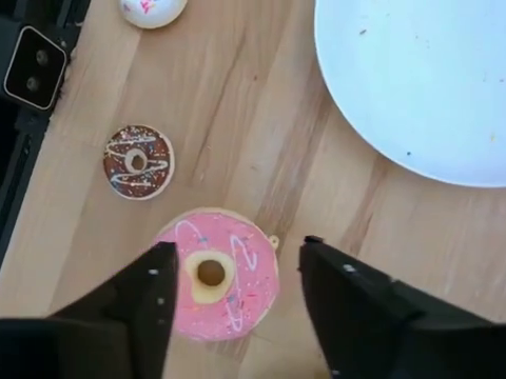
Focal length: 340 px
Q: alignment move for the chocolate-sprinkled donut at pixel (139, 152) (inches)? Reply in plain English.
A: The offset is 2.1 inches left and 0.1 inches up.
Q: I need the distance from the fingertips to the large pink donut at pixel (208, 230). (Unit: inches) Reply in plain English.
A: The large pink donut at pixel (208, 230) is 3.7 inches away.
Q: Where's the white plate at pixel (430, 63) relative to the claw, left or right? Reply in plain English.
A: My answer: right.
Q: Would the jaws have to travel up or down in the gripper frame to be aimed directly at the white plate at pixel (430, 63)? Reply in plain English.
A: To aim directly at the white plate at pixel (430, 63), the end effector must shift, in its own frame, up.
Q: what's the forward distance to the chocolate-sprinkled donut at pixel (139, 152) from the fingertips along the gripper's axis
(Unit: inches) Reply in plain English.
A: Estimated 4.6 inches.
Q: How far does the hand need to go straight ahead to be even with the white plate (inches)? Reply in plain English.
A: About 5.2 inches.
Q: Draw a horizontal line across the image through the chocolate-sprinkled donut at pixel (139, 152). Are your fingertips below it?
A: Yes.
